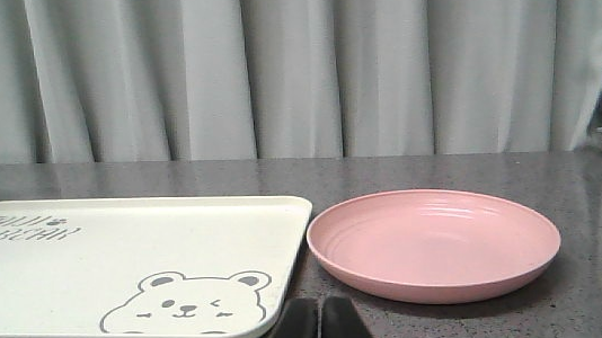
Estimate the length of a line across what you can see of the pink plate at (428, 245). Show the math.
Physical span ≈ 18.9 cm
Edges: (307, 241), (556, 251)
Span in the image = √((556 - 307)² + (251 - 241)²) = 249 px
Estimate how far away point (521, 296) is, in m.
0.40
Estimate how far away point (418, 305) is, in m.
0.40
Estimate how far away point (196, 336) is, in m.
0.35
